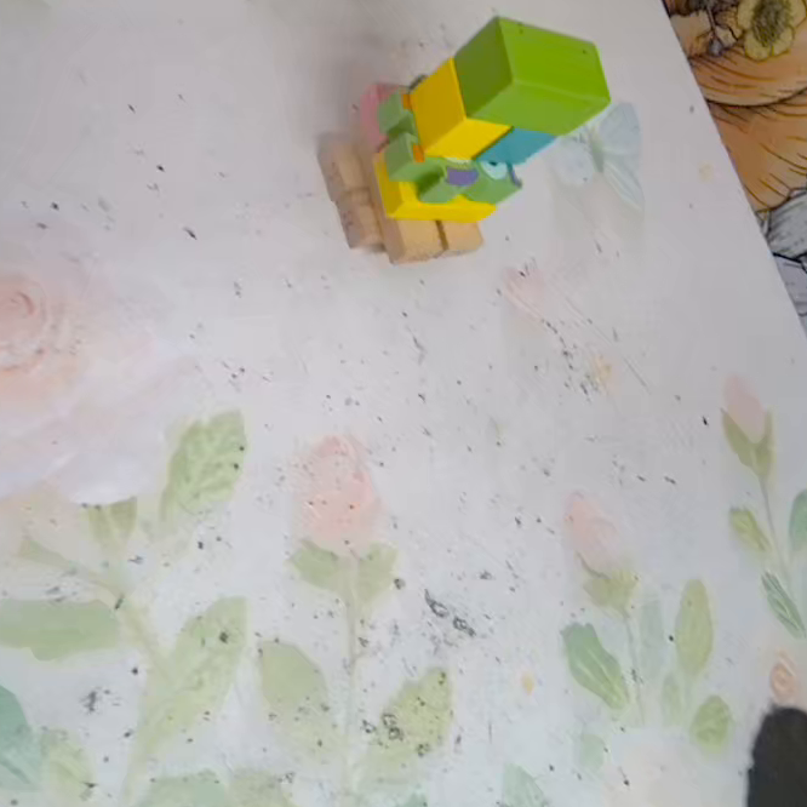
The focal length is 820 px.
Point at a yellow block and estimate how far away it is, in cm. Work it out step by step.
Position in the image: (448, 132)
Endpoints: (418, 85), (477, 154)
Span in pixels = √((477 − 418)² + (154 − 85)²) = 91 px
Actual span ≈ 3.9 cm
Depth = focal length × actual span / span in pixels = 820 × 3.9 / 91 = 35.1 cm
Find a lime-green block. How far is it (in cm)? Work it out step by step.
Position in the image: (530, 76)
Endpoints: (455, 60), (608, 96)
Span in pixels = √((608 − 455)² + (96 − 60)²) = 157 px
Actual span ≈ 6.9 cm
Depth = focal length × actual span / span in pixels = 820 × 6.9 / 157 = 36.0 cm
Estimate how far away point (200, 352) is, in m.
0.348
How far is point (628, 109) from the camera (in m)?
0.595
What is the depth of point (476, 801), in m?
0.352
